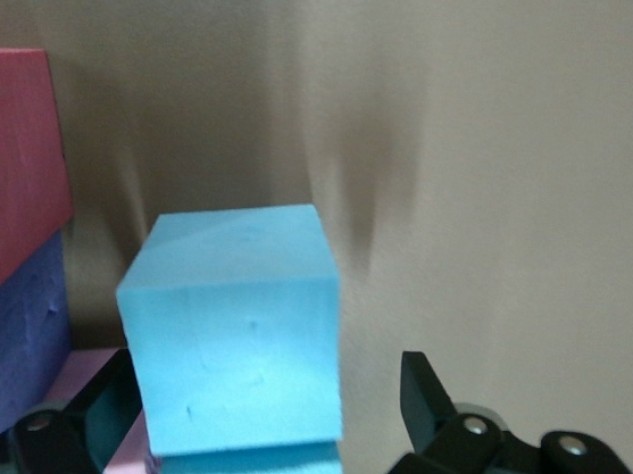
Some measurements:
Question: you're the gripper. is the light blue block at pixel (299, 460) less than 70 mm from your fingertips? True or false?
Answer: true

Question: What lateral offset separates the red-pink block at pixel (1, 193) from the gripper's fingertips?
Answer: That's 72 mm to the left.

